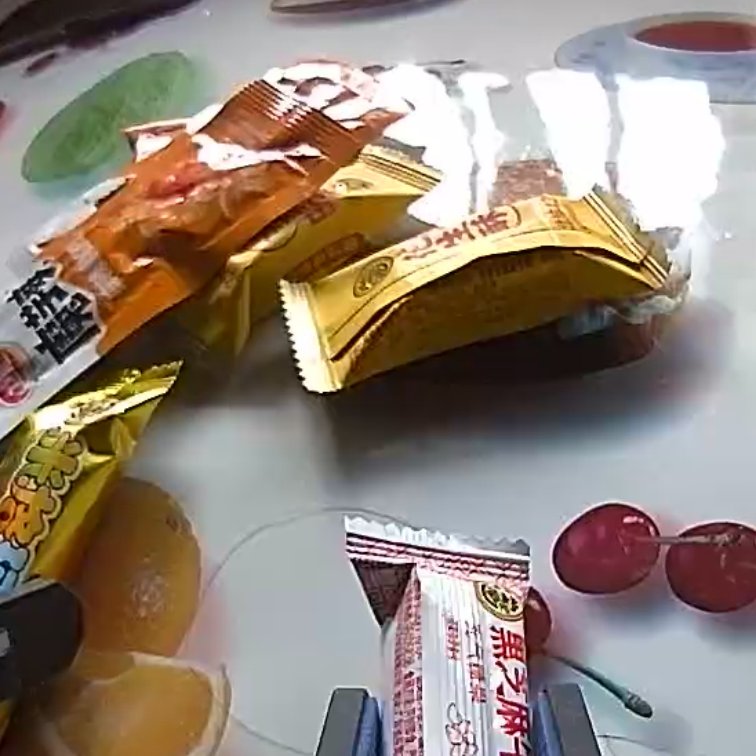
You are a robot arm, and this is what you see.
Prompt: So that the arms' paths don't cross, which object should the left-hand arm in the image handle, the long gold snack bar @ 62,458 or the yellow packet @ 537,260?
Response: the long gold snack bar

Prompt: When pixel columns are numbered from the right, which object has the smaller column index, the yellow packet @ 537,260 or the long gold snack bar?
Response: the yellow packet

Prompt: Suppose a haze effect is added that grows stronger toward the top of the picture; which of the long gold snack bar or the yellow packet @ 537,260 looks hazier?
Response: the yellow packet

